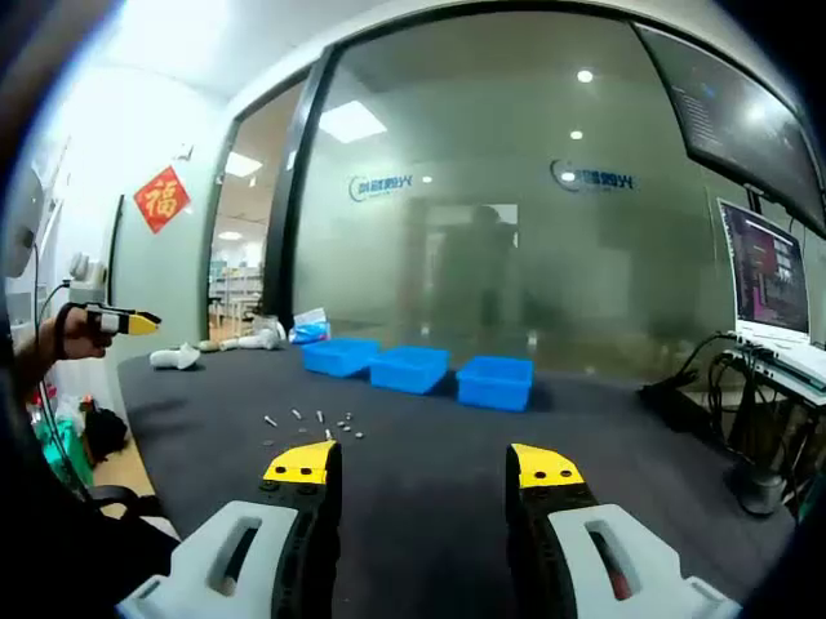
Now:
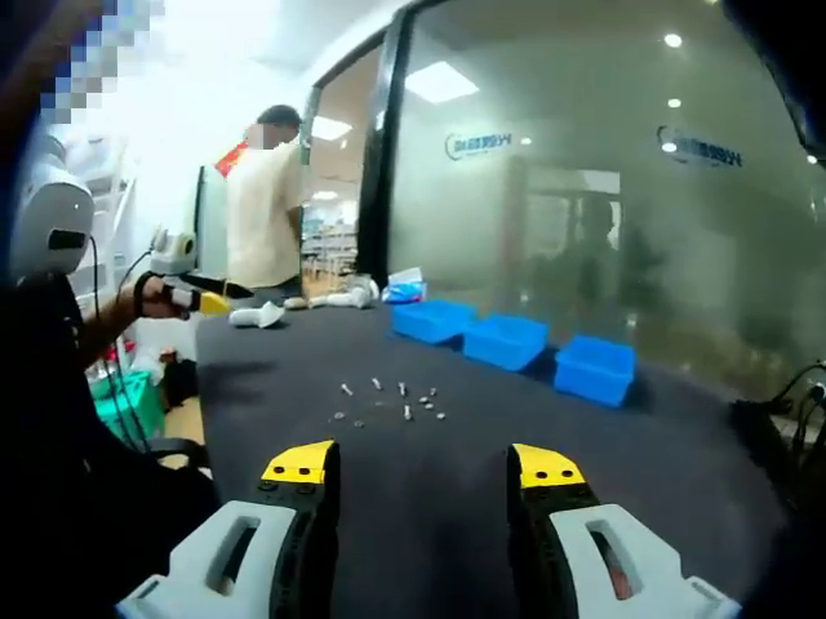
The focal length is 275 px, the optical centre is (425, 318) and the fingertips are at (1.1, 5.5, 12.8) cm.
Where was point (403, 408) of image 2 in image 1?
[324, 432]
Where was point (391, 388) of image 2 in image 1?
[310, 416]
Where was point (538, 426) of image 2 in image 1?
[453, 435]
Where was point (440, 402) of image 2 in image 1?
[357, 424]
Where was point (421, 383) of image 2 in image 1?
[336, 410]
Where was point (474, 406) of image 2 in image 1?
[390, 425]
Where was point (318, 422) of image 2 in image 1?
[249, 450]
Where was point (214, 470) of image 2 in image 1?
[163, 503]
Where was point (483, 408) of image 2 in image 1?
[397, 425]
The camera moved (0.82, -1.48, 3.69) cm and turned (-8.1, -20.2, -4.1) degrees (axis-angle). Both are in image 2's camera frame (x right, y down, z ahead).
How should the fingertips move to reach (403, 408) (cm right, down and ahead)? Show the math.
In image 1: (324, 432)
Lens distortion: too large to triangulate
Depth by eye ≈ 30.7 cm
Right of the camera ≈ -2.6 cm
Down from the camera ≈ 10.5 cm
Offset = (right, down, depth) - fingertips = (-2.6, 10.5, 30.7) - (1.1, 5.5, 12.8) = (-3.7, 5.0, 17.9) cm
Between the fingers? no
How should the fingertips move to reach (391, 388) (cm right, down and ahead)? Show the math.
In image 1: (310, 416)
Lens distortion: too large to triangulate
Depth by eye ≈ 34.8 cm
Right of the camera ≈ -4.4 cm
Down from the camera ≈ 9.2 cm
Offset = (right, down, depth) - fingertips = (-4.4, 9.2, 34.8) - (1.1, 5.5, 12.8) = (-5.5, 3.7, 22.0) cm
Between the fingers? no
